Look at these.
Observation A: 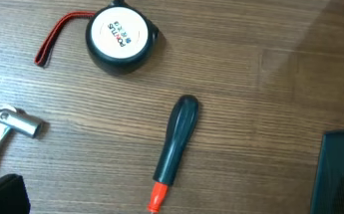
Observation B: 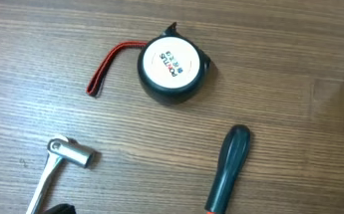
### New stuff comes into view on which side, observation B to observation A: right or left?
right

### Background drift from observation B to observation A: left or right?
left

